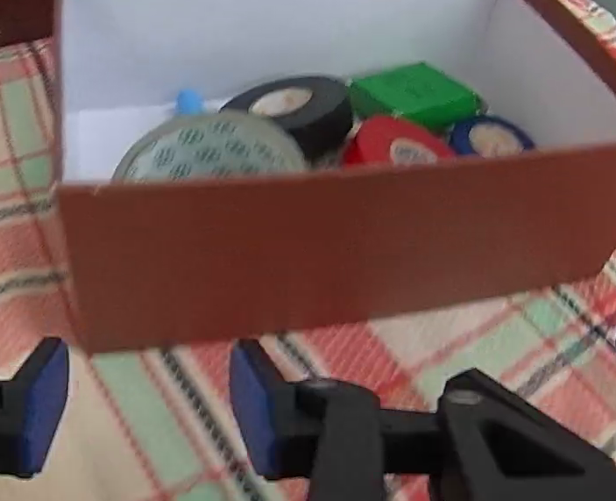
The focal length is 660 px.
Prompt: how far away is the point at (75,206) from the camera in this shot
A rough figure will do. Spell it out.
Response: twenty centimetres

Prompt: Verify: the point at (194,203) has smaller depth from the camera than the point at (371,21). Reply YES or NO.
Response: YES

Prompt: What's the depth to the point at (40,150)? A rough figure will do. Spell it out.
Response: thirty-five centimetres

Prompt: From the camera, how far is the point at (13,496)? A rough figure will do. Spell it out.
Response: twenty-two centimetres

